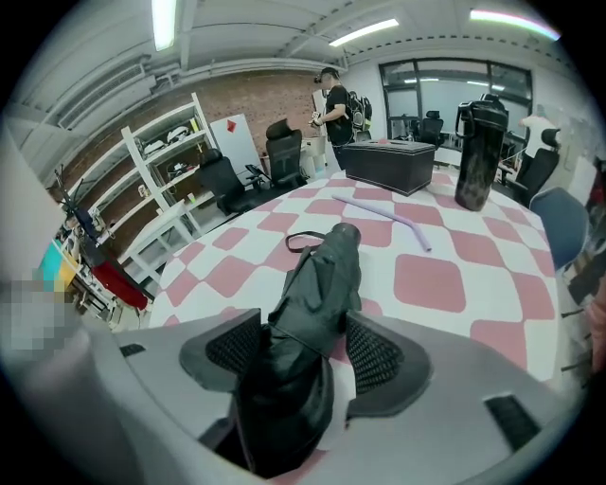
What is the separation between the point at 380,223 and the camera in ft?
0.713

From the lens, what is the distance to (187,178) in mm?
1991

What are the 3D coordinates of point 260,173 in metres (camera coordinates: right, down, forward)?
(-0.555, -0.910, 1.772)

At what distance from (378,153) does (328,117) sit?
4.883ft

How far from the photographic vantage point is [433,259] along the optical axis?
14.2 centimetres

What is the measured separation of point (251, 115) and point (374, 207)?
10.814 feet

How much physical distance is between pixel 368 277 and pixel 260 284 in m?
0.136

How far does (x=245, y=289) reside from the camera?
0.183m

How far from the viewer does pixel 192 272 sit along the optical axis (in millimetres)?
238

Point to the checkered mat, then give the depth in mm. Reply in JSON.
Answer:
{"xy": [426, 279], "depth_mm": 128}

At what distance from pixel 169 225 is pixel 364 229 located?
4.616 feet

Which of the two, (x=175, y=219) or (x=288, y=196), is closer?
(x=288, y=196)

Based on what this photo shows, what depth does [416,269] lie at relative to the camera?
0.464 ft

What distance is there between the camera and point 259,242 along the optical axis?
0.847ft

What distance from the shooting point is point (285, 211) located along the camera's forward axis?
327 mm

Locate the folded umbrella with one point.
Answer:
(321, 285)

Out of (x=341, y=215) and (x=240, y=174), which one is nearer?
(x=341, y=215)

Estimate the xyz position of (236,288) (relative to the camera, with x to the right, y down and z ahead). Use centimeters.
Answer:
(-9.3, 6.5, 18.7)
